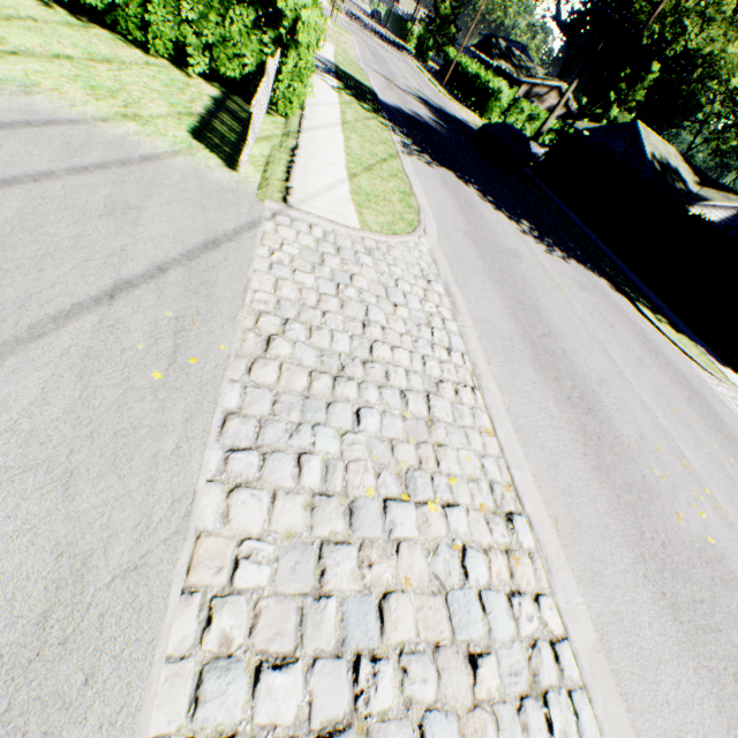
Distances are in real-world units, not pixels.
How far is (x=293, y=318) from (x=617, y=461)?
17.0 ft

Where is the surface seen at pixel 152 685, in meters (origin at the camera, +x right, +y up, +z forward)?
(-1.16, -1.69, 1.97)

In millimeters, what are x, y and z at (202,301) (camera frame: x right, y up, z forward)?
(-1787, 723, 3957)

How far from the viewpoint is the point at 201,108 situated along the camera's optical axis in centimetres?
728

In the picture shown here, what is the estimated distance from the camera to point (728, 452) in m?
7.79

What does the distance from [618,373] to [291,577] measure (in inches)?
321

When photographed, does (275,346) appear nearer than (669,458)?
Yes

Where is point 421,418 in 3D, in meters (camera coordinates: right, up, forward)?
(0.59, -0.55, 4.18)

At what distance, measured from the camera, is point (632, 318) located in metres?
11.6

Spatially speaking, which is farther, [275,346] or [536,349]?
[536,349]

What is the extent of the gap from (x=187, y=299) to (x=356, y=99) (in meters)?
14.2

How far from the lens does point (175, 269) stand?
4.09m

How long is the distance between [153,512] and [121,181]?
433 cm

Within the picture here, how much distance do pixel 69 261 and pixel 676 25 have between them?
56736 millimetres

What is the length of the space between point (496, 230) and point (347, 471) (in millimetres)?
10277

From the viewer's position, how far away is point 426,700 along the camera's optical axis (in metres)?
2.43

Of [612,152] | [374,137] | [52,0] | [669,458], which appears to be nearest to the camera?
[669,458]

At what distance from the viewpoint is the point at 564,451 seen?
5.11 meters

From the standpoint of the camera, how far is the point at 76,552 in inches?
86.4

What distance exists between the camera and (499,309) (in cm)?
733

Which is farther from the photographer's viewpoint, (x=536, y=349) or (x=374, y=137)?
(x=374, y=137)

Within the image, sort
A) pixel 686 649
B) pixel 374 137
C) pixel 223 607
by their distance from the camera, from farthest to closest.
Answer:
pixel 374 137
pixel 686 649
pixel 223 607

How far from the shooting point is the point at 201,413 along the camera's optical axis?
312cm
